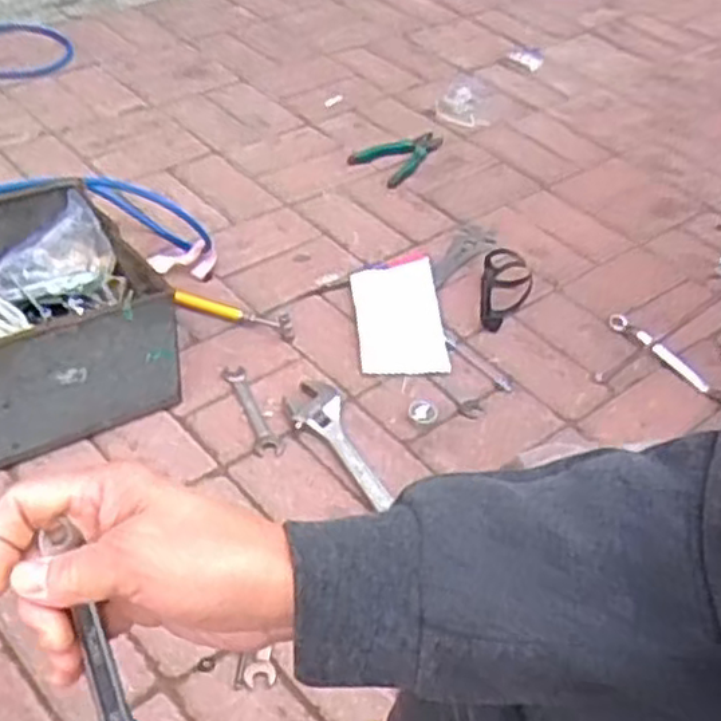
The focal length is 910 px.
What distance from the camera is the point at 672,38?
1.926 meters

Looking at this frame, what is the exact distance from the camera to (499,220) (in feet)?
4.700

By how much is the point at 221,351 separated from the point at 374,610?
86.0cm

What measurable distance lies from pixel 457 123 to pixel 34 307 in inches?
33.60

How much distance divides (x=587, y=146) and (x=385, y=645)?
4.564 feet

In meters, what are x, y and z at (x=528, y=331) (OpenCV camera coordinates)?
(0.229, -0.036, 1.252)

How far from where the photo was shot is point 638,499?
373 mm

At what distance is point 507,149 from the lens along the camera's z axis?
1.578 m

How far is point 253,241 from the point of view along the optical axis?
1.343 meters

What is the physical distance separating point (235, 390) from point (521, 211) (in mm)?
587

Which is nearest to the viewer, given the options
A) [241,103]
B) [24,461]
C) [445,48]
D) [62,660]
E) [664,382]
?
[62,660]

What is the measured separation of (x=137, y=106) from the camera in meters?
1.554

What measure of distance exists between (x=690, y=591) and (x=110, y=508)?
232 mm

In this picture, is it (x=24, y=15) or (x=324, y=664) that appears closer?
(x=324, y=664)

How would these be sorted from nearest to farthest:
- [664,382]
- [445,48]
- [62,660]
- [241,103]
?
[62,660], [664,382], [241,103], [445,48]

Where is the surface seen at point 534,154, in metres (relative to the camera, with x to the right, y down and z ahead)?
(0.290, -0.339, 1.567)

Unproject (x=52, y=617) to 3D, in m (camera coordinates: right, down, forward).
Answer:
(-0.120, 0.100, 0.344)

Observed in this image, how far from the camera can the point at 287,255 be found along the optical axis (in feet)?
4.368

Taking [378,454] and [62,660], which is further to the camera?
[378,454]

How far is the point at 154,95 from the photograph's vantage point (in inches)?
63.46

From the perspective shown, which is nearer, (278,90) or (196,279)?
(196,279)

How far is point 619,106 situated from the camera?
169.8 cm

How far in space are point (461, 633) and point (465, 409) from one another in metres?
0.807
